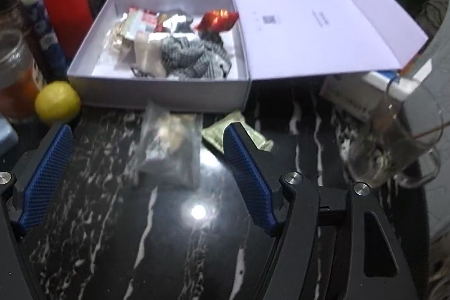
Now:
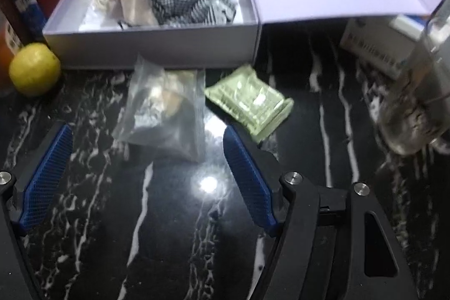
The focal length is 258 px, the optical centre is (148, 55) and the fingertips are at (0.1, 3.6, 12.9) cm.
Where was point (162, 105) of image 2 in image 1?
[168, 143]
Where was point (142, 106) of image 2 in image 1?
[152, 143]
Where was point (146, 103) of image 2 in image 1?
[155, 140]
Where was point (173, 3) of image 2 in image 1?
[179, 57]
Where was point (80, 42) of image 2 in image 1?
[100, 85]
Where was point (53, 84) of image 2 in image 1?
[73, 117]
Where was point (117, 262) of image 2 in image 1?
[125, 265]
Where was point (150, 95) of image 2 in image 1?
[158, 134]
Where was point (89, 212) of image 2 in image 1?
[104, 225]
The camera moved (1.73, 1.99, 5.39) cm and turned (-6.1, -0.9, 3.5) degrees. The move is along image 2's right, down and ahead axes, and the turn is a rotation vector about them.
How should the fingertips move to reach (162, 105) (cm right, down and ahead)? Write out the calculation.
In image 1: (168, 143)
Lens distortion: small
With the camera's turn undone = (168, 143) rotated by (6.1, 0.9, -3.5) degrees = (176, 112)
Parallax in x = 176 - 162 = 14 px
Pixels from centre = 176 - 148 = 28 px
Depth = (focal length * move right - pixels from centre * move ahead) / parallax = (258 * 1.73 - 28 * 5.39) / 14 = (446.34 - 150.92) / 14 = 295.42 / 14 = 21.1 cm
Right of the camera = (x - centre x) * depth / focal length = (162 - 148) * 21.1 / 258 = 1.1 cm
Down from the camera = (y - centre y) * depth / focal length = (105 - 55) * 21.1 / 258 = 4.1 cm
Offset = (right, down, depth) - fingertips = (1.1, 4.1, 21.1) - (0.1, 3.6, 12.9) = (1.0, 0.5, 8.2) cm
Between the fingers? no
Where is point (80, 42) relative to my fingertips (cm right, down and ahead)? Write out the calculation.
In image 1: (100, 85)
Lens distortion: small
With the camera's turn undone = (100, 85) rotated by (6.1, 0.9, -3.5) degrees = (106, 60)
Parallax in x = 106 - 80 = 26 px
Pixels from centre = 106 - 148 = -42 px
Depth = (focal length * move right - pixels from centre * move ahead) / parallax = (258 * 1.73 - (-42) * 5.39) / 26 = (446.34 - (-226.38)) / 26 = 672.72 / 26 = 25.9 cm
Right of the camera = (x - centre x) * depth / focal length = (80 - 148) * 25.9 / 258 = -6.8 cm
Down from the camera = (y - centre y) * depth / focal length = (42 - 55) * 25.9 / 258 = -1.3 cm
Offset = (right, down, depth) - fingertips = (-6.8, -1.3, 25.9) - (0.1, 3.6, 12.9) = (-6.9, -4.9, 13.0) cm
Between the fingers? no
